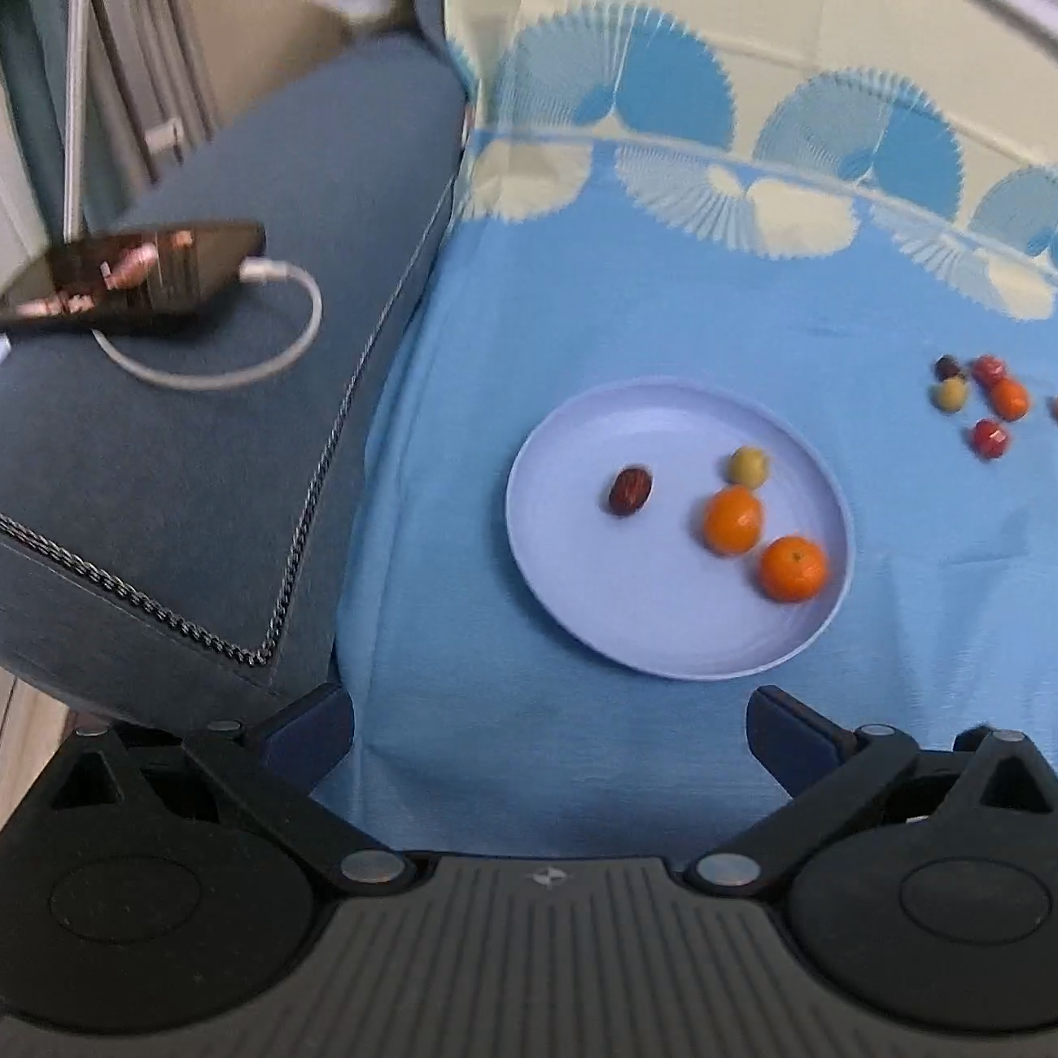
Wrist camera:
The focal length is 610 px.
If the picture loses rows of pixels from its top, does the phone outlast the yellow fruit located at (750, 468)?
no
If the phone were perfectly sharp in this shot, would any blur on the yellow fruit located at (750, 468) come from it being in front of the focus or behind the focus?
behind the focus
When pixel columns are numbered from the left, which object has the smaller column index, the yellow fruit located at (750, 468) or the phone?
the phone
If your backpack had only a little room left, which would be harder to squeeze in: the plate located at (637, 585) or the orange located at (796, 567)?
the plate
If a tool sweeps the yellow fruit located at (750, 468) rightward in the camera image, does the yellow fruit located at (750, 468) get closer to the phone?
no
